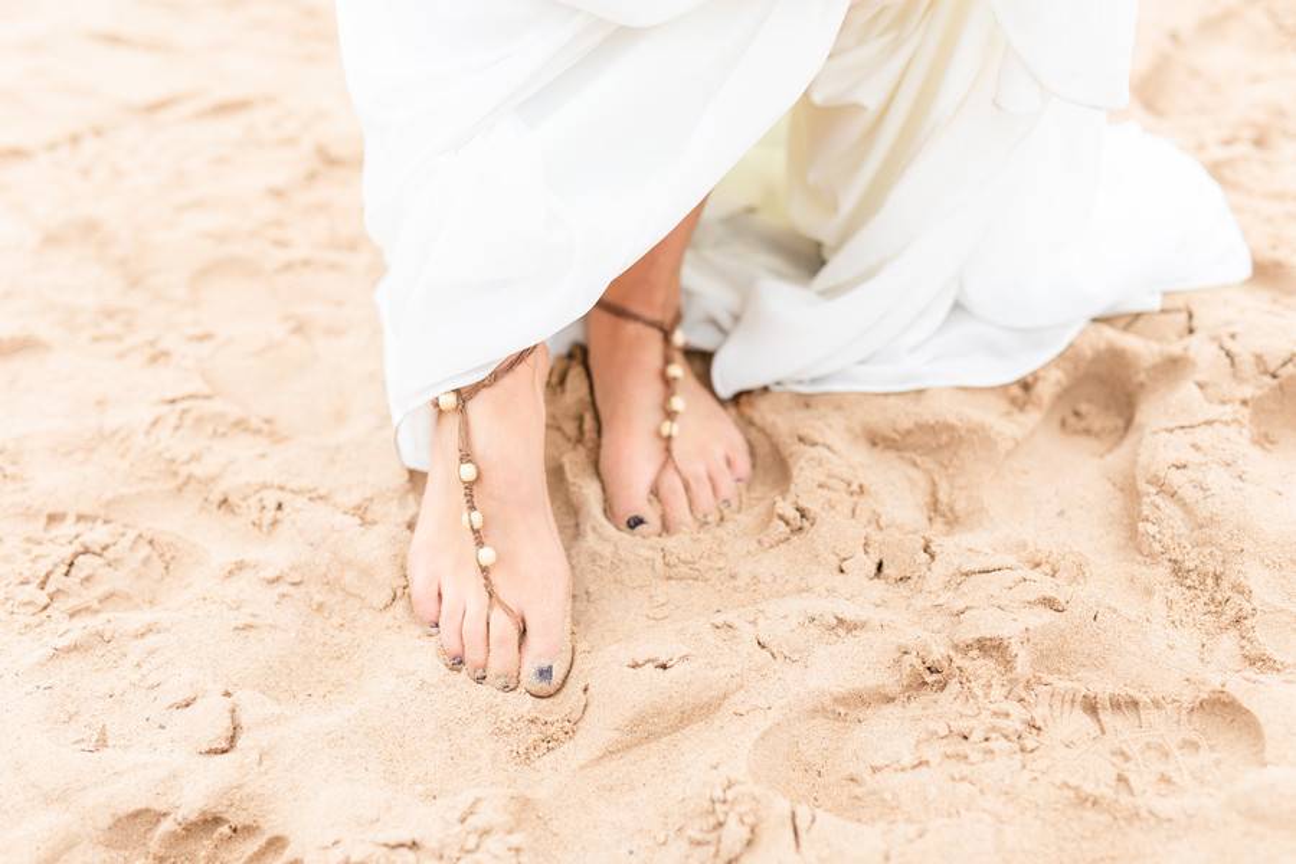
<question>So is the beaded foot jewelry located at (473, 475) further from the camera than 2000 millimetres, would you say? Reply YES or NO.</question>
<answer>NO</answer>
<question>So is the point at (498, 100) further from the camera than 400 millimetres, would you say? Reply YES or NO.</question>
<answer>YES</answer>
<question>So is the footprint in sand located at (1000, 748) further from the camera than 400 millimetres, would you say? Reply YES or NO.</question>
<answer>YES</answer>
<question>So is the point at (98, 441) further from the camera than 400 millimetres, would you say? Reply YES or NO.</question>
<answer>YES</answer>
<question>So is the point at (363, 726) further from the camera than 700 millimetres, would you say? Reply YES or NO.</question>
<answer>YES</answer>
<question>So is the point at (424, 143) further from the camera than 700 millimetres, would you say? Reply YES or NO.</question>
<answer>YES</answer>
